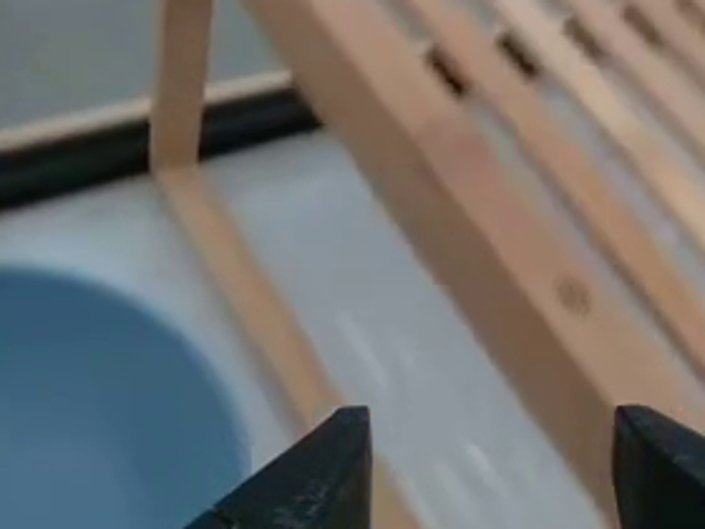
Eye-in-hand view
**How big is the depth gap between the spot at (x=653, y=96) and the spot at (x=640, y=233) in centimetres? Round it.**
4 cm

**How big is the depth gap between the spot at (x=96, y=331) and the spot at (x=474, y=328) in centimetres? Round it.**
7 cm

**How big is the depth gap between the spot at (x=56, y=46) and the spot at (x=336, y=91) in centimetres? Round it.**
131 cm

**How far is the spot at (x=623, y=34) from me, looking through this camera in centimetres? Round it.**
25 cm

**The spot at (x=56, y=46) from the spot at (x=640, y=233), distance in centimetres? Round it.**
151 cm

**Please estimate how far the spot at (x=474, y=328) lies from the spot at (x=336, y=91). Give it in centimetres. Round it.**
7 cm

